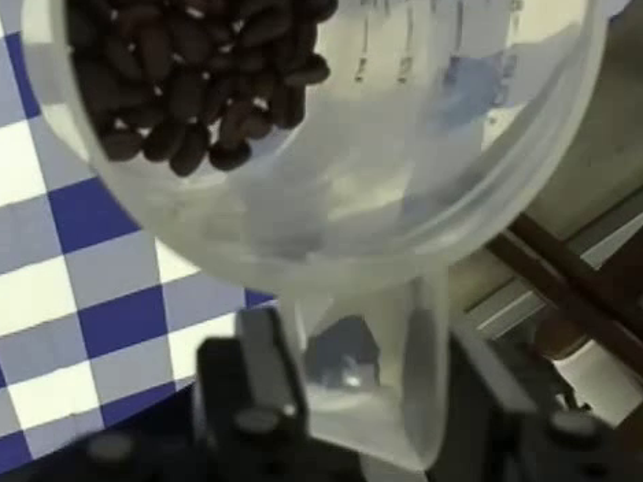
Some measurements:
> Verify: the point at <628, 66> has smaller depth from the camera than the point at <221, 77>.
No.
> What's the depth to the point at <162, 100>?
21.4 centimeters.
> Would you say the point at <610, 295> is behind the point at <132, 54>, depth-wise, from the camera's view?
Yes.
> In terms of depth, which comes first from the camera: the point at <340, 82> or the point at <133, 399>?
The point at <340, 82>.
